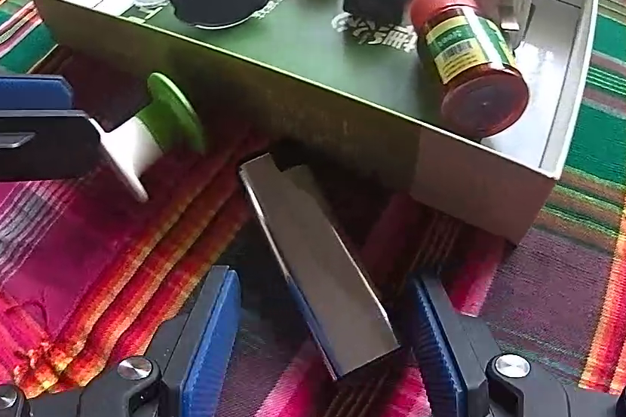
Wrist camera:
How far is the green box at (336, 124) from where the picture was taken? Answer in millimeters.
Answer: 135 mm
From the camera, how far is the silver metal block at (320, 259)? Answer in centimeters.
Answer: 12.6 cm
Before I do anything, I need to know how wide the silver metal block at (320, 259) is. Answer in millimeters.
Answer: 19 mm
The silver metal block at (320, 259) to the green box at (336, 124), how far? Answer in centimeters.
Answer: 3.9 cm
